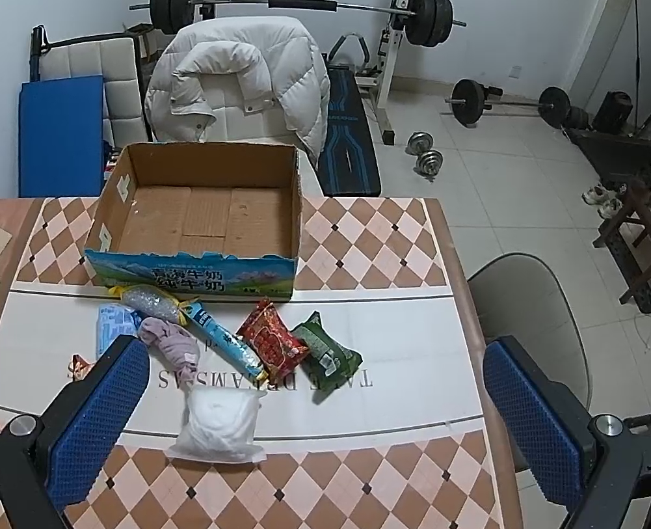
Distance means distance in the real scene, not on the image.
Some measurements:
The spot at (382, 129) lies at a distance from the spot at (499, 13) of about 3.7 feet.
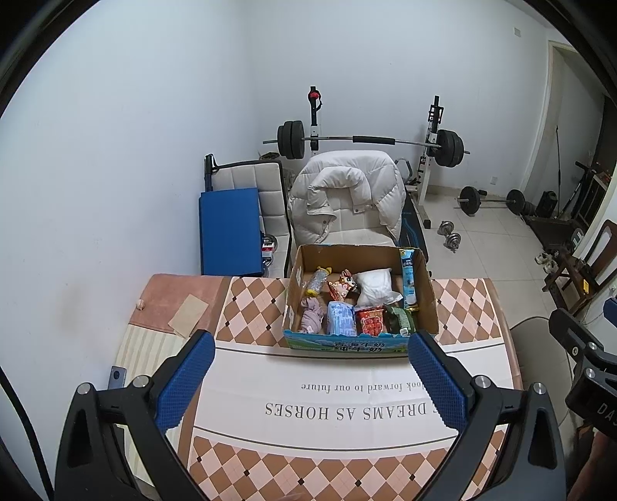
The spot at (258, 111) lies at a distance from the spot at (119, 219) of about 5.3 feet.
